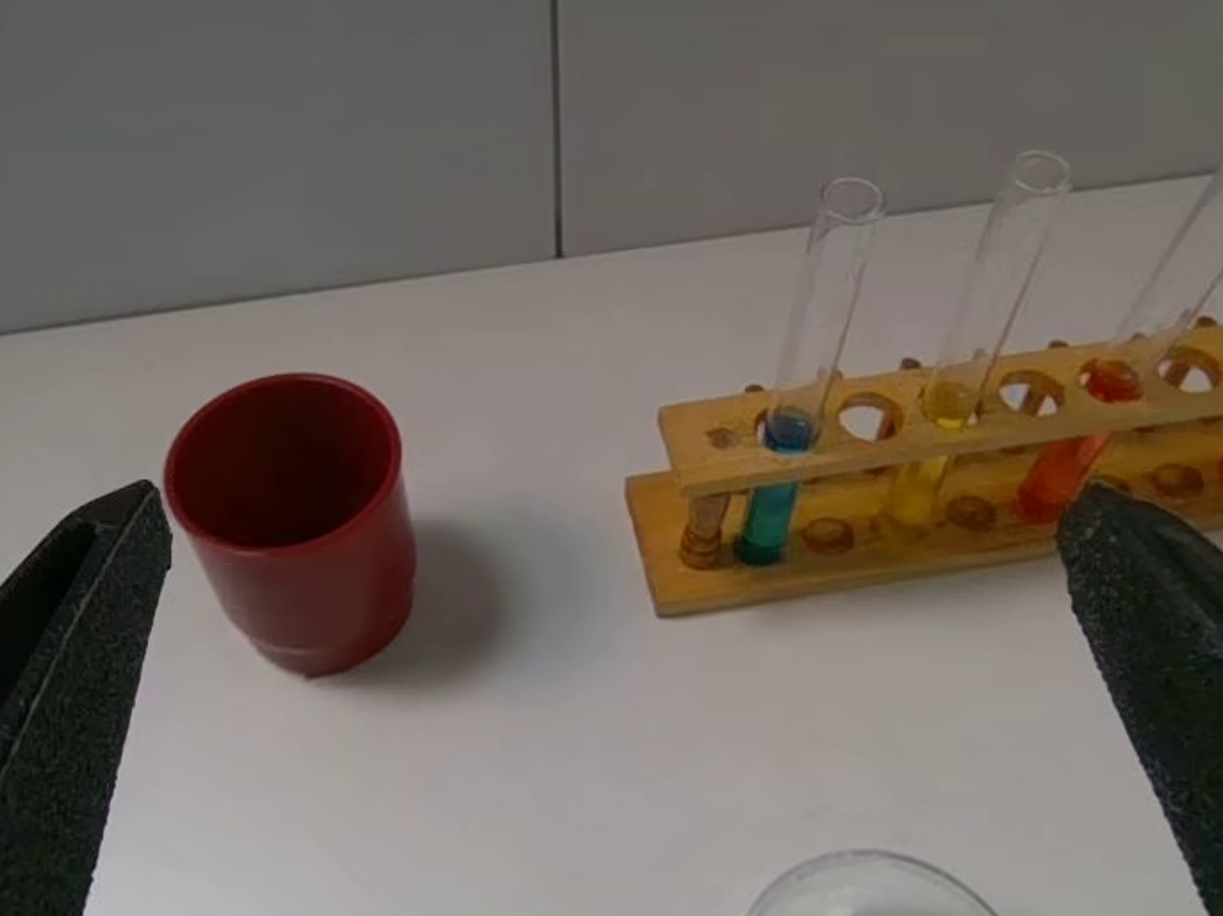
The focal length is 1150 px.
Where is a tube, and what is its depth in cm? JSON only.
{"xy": [853, 204], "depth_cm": 33.1}
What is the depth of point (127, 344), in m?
0.555
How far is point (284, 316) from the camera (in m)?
0.562
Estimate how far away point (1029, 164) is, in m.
0.314
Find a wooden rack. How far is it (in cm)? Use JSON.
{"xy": [1193, 414], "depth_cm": 40.0}
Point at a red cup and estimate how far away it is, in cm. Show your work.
Location: (289, 449)
Endpoints: (270, 376), (311, 676)
Span in the image = √((311 - 270)² + (676 - 376)²) = 303 px
Real span ≈ 11.4 cm
Distance = focal length × real span / span in the image = 1150 × 11.4 / 303 = 43.3 cm
